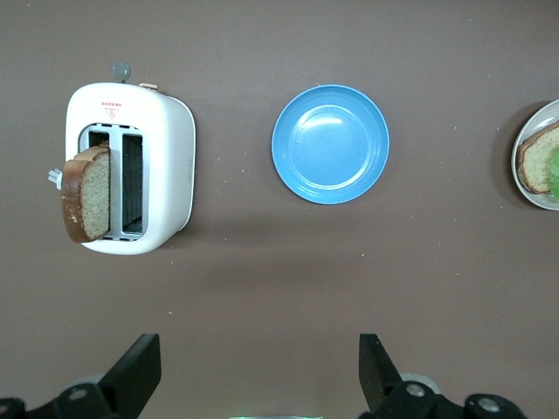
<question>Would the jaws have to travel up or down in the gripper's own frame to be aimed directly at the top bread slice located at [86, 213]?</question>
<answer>up</answer>
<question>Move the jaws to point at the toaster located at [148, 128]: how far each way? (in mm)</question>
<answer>157 millimetres left and 145 millimetres up</answer>
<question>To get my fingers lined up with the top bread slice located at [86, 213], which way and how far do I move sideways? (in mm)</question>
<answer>212 millimetres left</answer>
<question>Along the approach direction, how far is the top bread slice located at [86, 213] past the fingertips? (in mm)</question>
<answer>approximately 219 millimetres</answer>
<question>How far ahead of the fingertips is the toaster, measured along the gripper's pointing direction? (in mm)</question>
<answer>approximately 270 millimetres</answer>
